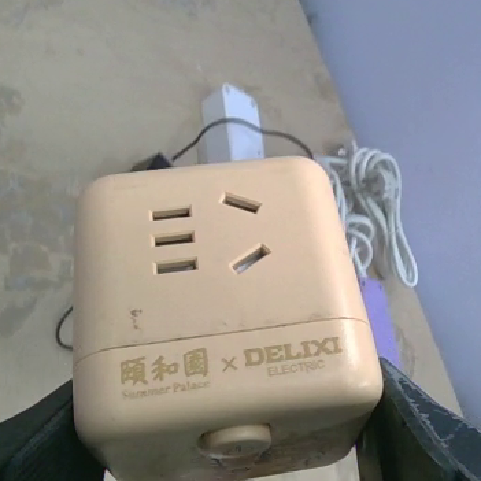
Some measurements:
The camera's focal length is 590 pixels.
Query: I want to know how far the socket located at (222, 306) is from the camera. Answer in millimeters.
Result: 108
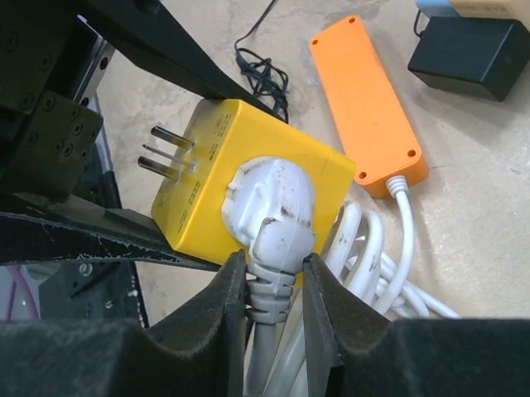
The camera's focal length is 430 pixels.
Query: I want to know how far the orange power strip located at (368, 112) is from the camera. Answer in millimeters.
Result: 322
